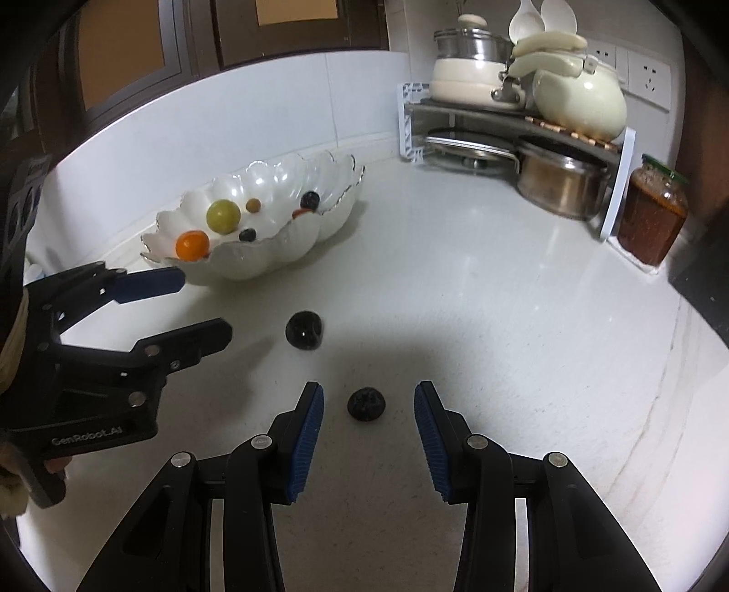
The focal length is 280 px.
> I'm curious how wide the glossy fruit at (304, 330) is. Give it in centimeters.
2.8 centimeters
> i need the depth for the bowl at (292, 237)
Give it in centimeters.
22.1 centimeters
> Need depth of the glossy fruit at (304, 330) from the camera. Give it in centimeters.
19.4 centimeters
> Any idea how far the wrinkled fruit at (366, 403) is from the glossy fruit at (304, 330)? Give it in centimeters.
6.9 centimeters
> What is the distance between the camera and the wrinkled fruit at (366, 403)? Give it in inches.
6.2 inches
